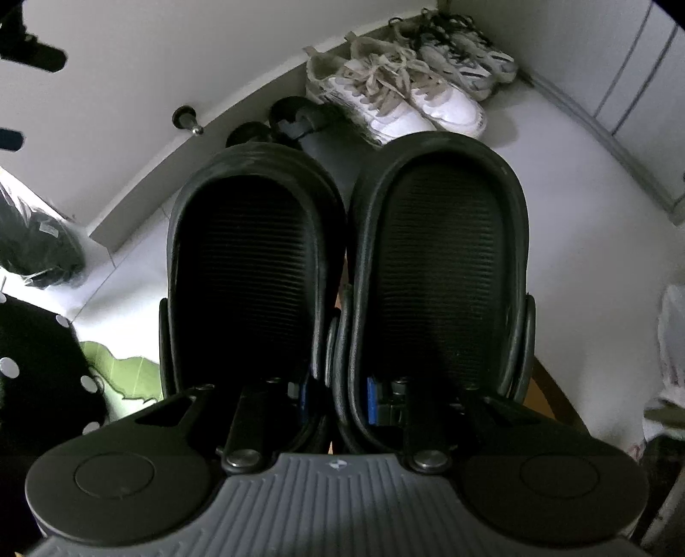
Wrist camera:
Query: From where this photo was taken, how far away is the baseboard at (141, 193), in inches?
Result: 18.7 inches, roughly.
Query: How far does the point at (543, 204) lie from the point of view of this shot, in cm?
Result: Maybe 41.1 centimetres.
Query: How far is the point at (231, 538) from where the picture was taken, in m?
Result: It's 0.039 metres away.
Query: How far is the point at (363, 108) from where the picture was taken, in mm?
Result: The depth is 446 millimetres.
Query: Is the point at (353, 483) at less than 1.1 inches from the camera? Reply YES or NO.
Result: NO
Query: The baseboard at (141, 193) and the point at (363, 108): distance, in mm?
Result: About 411 millimetres apart.
